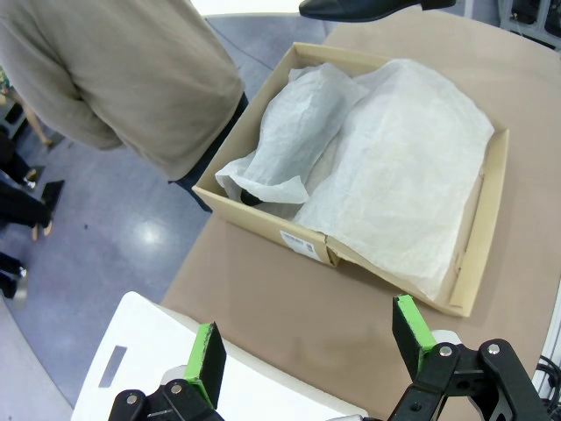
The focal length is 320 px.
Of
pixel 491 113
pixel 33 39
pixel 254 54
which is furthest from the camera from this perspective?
pixel 254 54

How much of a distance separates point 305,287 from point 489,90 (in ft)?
1.779

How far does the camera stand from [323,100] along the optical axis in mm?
469

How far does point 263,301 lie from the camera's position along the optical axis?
479mm

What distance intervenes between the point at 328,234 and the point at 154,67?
0.419m

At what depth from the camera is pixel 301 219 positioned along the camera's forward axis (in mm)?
420

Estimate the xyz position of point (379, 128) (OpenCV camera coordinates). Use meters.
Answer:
(0.134, -0.118, 0.408)

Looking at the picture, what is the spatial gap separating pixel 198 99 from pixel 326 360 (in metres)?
0.529

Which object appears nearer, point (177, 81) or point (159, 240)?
point (177, 81)

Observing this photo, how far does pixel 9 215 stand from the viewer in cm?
168.8

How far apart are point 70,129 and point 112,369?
0.427 metres

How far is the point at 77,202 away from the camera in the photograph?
6.879 ft

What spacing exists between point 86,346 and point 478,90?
7.219 feet

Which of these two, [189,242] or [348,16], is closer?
[348,16]

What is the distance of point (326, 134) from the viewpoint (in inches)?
19.18

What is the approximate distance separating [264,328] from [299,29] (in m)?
2.216

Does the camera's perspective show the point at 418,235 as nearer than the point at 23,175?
Yes

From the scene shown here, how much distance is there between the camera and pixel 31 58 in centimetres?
34.3

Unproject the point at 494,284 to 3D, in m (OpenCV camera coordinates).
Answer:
(0.323, 0.104, 0.396)

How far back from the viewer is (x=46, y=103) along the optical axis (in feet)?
1.369

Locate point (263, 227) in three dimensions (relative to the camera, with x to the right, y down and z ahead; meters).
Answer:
(-0.024, 0.018, 0.456)

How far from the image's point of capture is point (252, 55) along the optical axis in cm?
205.3

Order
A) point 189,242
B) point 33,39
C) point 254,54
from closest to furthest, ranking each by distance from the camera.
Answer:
point 33,39 < point 189,242 < point 254,54
